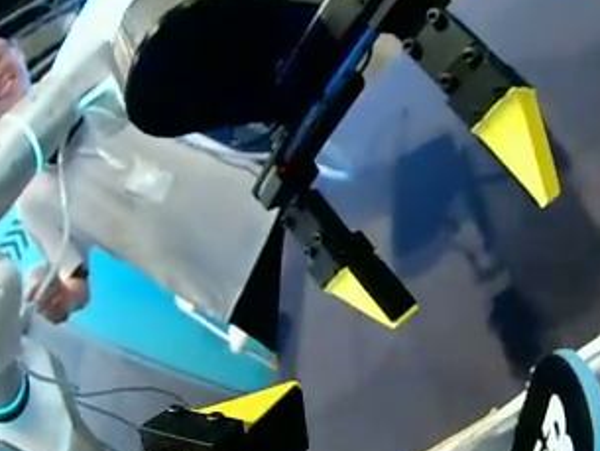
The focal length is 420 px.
<question>is the spot at pixel column 337, row 182 nearer to camera compared to the spot at pixel column 416, row 239
1: No
2: Yes</question>
<answer>1</answer>
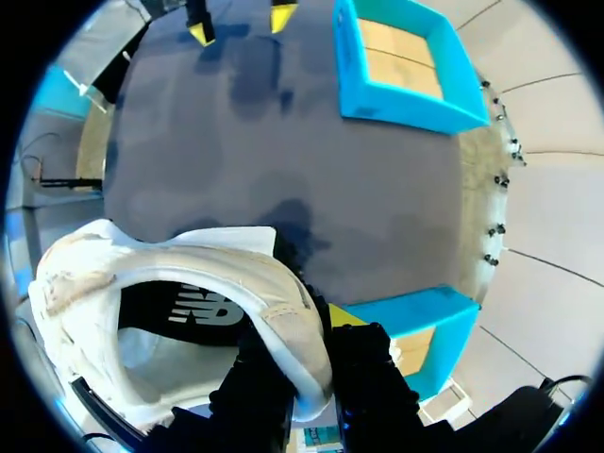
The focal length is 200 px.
<question>is the spot at pixel column 429, row 210 nearer to camera compared to the spot at pixel column 182, row 130
1: No
2: Yes</question>
<answer>1</answer>
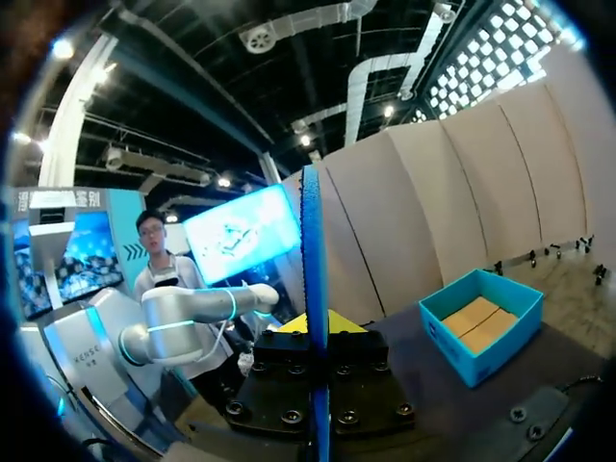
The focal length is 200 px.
<question>is the spot at pixel column 408, row 368 nearer to camera compared to the spot at pixel column 195, row 228
1: Yes
2: No</question>
<answer>1</answer>
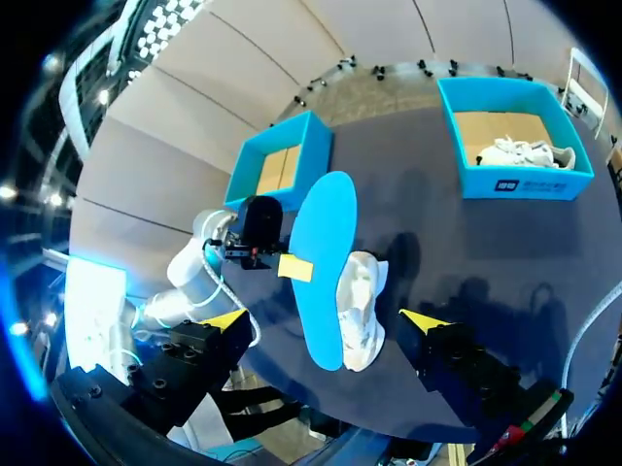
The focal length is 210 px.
<question>is the spot at pixel column 266, row 75 nearer to camera compared to the spot at pixel column 266, row 367
1: No
2: Yes</question>
<answer>1</answer>
